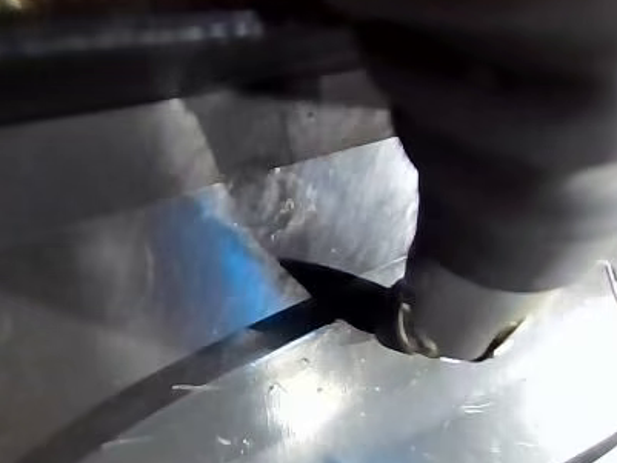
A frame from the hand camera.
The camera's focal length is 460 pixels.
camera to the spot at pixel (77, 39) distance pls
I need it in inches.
2.8
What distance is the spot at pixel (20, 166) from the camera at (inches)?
4.6
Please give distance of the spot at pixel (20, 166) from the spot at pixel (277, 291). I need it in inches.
2.9
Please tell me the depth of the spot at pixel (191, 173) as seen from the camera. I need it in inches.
4.8
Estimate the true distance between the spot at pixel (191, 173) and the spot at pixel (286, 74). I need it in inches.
1.4
